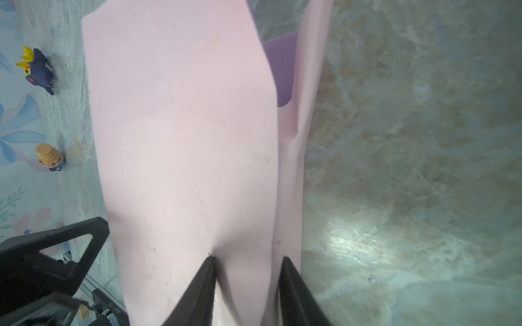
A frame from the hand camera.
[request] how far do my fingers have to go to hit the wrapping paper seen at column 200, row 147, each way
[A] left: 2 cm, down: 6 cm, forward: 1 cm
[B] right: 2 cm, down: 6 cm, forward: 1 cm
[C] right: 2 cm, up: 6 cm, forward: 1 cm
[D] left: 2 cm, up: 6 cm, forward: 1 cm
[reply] D
